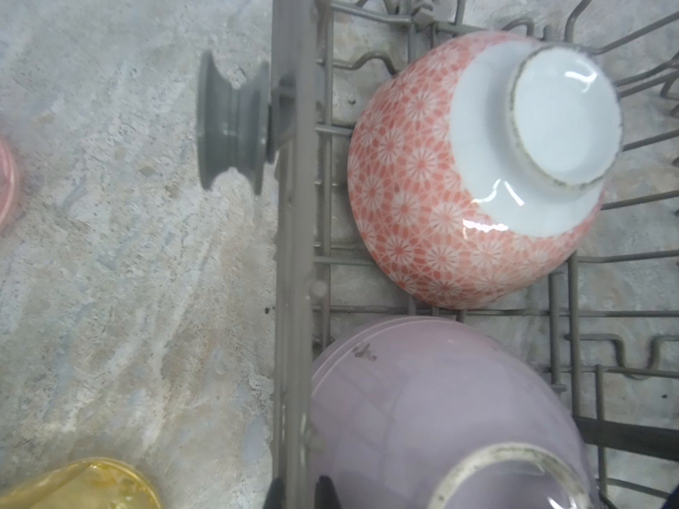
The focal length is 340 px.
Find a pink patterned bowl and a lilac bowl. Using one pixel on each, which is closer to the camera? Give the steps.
Pink patterned bowl: at (415, 219), depth ≈ 12.9 cm
Lilac bowl: at (426, 406), depth ≈ 9.5 cm
Depths: 9.5 < 12.9
Closer to the camera: lilac bowl
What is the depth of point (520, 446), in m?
0.078
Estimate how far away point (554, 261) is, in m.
0.137
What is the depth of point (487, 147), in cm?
11.4
